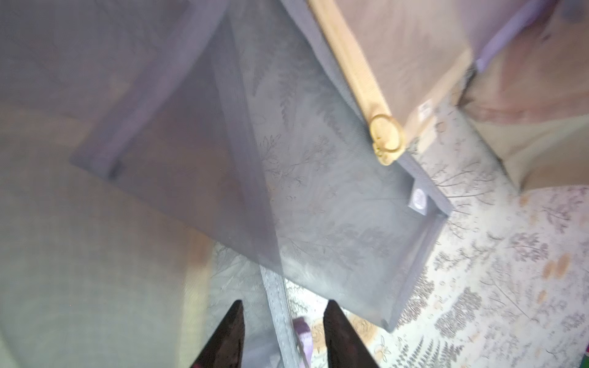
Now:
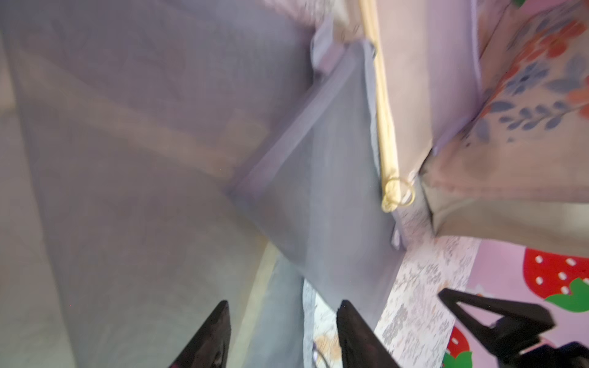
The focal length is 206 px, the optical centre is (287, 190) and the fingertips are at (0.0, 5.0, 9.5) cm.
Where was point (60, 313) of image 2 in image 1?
out of view
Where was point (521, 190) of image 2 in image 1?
out of view
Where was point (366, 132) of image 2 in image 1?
[311, 61]
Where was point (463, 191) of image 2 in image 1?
[541, 113]
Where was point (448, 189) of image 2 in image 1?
[513, 117]
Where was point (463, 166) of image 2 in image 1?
[538, 73]
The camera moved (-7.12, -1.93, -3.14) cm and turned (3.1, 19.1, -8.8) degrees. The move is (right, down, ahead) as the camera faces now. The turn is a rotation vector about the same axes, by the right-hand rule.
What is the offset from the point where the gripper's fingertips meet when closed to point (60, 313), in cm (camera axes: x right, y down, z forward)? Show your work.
In image 1: out of view, so can't triangulate
Depth by eye ~ 7.8 cm
Right of the camera ~ -8.7 cm
Down from the camera ~ 4.4 cm
Offset = (right, down, depth) - fingertips = (-8.7, 4.4, 7.8) - (0.0, 5.0, 9.5) = (-8.7, -0.6, -1.7) cm
If I closed now, would that point be between the fingertips? no
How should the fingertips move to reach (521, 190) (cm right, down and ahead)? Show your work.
In image 1: out of view, so can't triangulate
Depth by eye ~ 20.8 cm
Right of the camera = (x - centre x) * depth / focal length = (521 - 287) * 20.8 / 206 = 23.6 cm
Down from the camera = (y - centre y) * depth / focal length = (190 - 190) * 20.8 / 206 = 0.0 cm
Offset = (right, down, depth) - fingertips = (23.6, 0.0, 20.8) - (0.0, 5.0, 9.5) = (23.6, -5.0, 11.3) cm
If I closed now, would that point be between the fingertips? no
